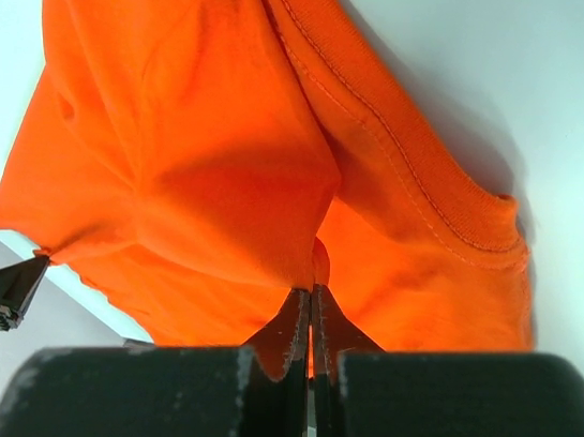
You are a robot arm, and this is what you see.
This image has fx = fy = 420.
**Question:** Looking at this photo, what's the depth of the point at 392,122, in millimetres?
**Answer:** 162 mm

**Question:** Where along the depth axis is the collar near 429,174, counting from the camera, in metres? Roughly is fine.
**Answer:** 0.16 m

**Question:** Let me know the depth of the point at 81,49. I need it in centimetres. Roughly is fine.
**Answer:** 23 cm

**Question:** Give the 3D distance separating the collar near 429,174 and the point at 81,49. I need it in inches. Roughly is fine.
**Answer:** 8 in

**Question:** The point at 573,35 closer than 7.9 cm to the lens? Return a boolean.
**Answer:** false

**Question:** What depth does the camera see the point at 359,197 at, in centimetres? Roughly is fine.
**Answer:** 19 cm

